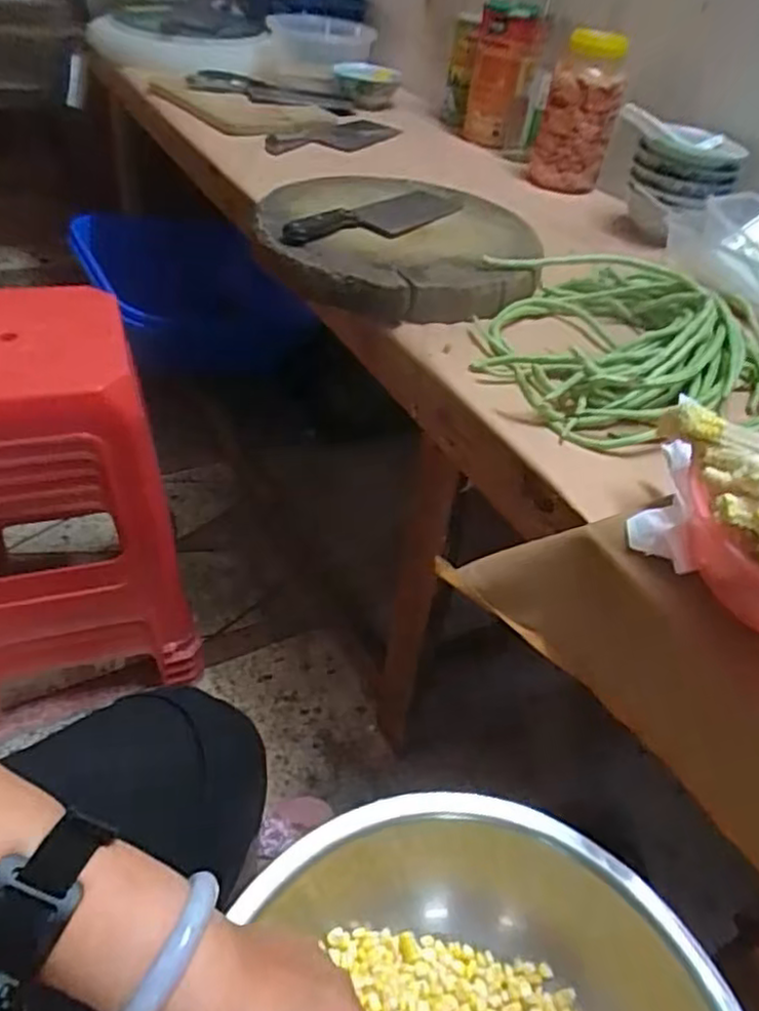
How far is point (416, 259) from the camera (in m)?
0.848
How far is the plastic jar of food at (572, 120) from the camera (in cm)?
114.8
